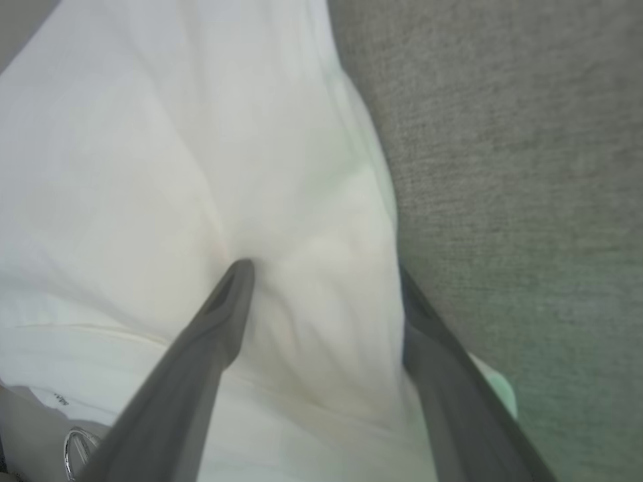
**Between the point at (161, 230) and the point at (200, 72), which is nearer the lens?**
the point at (200, 72)

**Between the point at (242, 116) and the point at (108, 93), which is nearer the lens?**
the point at (242, 116)

**Between the point at (152, 280) and the point at (539, 168), which is nearer the lens?**
the point at (539, 168)

**In this photo, does the point at (463, 175) lie less than 20cm from the point the shot was taken from? Write 1 for yes and 0 for no.**
1

